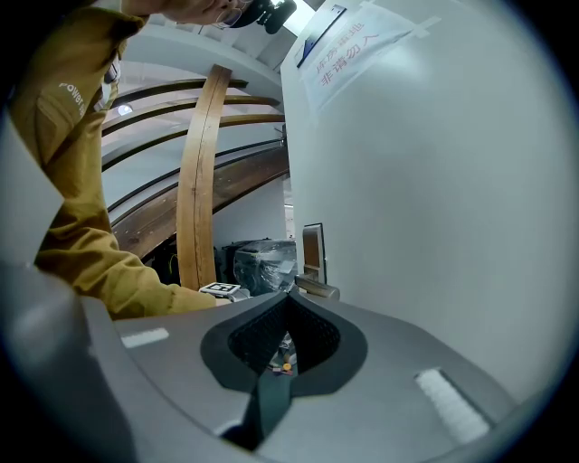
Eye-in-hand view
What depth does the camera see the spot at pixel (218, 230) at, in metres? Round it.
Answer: approximately 1.47 metres
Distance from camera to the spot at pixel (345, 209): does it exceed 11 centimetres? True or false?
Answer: true
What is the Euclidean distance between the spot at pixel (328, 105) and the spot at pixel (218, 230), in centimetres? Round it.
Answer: approximately 155 centimetres
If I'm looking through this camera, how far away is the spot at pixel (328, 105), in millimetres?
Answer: approximately 262 millimetres
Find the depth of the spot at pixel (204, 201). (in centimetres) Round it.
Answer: approximately 53 centimetres
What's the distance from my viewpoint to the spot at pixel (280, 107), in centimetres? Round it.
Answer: approximately 96 centimetres
